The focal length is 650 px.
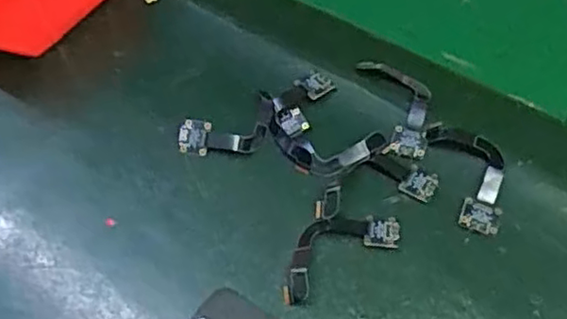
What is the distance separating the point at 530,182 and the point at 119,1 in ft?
1.02

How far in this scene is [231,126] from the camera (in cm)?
40.7

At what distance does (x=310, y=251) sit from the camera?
363mm

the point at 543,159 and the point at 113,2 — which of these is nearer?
the point at 543,159

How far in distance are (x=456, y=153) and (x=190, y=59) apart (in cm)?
19.2

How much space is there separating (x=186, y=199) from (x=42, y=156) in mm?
105

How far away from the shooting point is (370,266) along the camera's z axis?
35.5cm

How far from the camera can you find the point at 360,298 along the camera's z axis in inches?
13.61

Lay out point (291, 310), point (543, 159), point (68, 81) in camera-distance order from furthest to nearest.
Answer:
point (68, 81) > point (543, 159) > point (291, 310)

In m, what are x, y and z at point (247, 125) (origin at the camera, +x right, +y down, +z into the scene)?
(-0.022, -0.021, 0.407)

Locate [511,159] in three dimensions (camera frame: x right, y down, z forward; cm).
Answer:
(13.2, 0.0, 37.8)

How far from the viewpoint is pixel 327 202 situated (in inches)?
14.79

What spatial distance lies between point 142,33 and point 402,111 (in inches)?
7.80

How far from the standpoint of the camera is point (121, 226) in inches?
15.04

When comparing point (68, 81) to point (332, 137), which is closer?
point (332, 137)

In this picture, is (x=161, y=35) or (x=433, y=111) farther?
(x=161, y=35)

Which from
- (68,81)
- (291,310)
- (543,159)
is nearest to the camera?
(291,310)

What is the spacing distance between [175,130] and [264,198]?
0.07m

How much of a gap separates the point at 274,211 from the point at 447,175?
0.10 m

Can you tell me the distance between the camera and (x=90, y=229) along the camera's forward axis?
387mm

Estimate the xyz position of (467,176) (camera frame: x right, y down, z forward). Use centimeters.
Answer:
(10.6, 0.9, 37.5)

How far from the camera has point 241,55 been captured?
0.45 meters

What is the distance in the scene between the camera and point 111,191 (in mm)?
398
